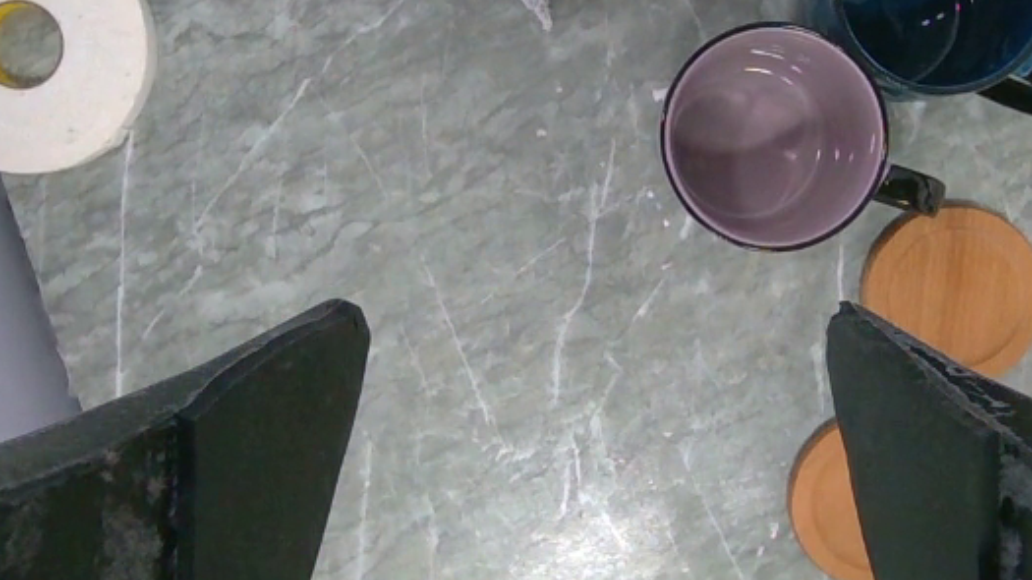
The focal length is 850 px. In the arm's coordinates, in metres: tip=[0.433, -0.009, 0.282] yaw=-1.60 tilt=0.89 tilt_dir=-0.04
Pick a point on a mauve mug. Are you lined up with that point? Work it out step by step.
Mauve mug: pixel (775, 115)
Spot straight below the gripper: (607, 249)
Gap right in the picture ≈ 0.080 m
Gap up in the picture ≈ 0.066 m
Picture right, in the arm's axes = (cos(yaw), sin(yaw)) = (cos(-1.60), sin(-1.60)) = (-0.029, -1.000)
Picture up, in the arm's axes = (-sin(yaw), cos(yaw)) = (1.000, -0.029)
Move = gap right · picture right + gap up · picture up = 0.080 · (-0.029, -1.000) + 0.066 · (1.000, -0.029) = (0.064, -0.082) m
New position = tip + move = (0.433, -0.009) + (0.064, -0.082) = (0.497, -0.091) m
Distance to move = √(0.064² + (-0.082)²) = 0.104 m
Lined up (within 0.02 m)? 0.104 ≥ 0.02, so no
